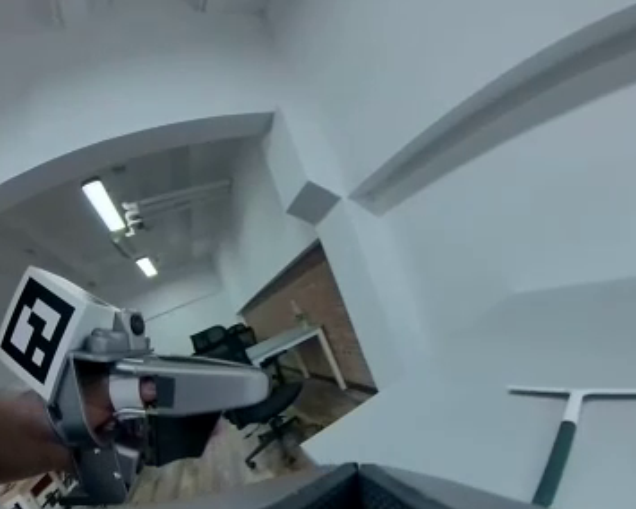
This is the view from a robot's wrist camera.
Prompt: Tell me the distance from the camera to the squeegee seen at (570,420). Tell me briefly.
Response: The depth of the squeegee seen at (570,420) is 215 millimeters.

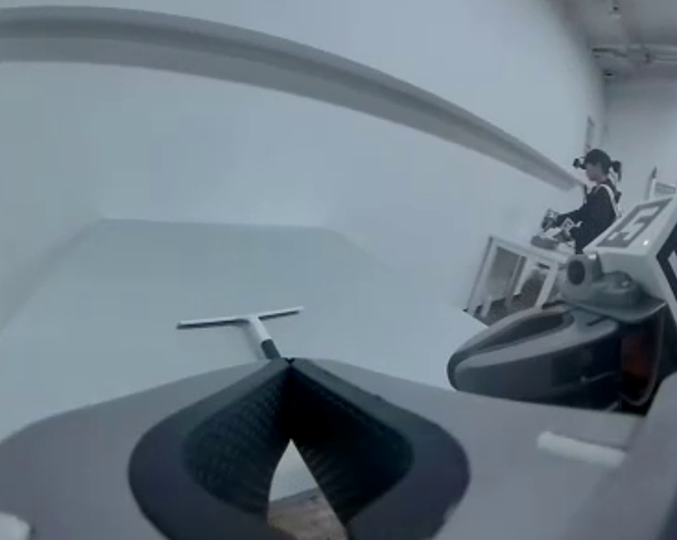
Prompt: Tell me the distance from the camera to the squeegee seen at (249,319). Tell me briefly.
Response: The depth of the squeegee seen at (249,319) is 504 millimeters.

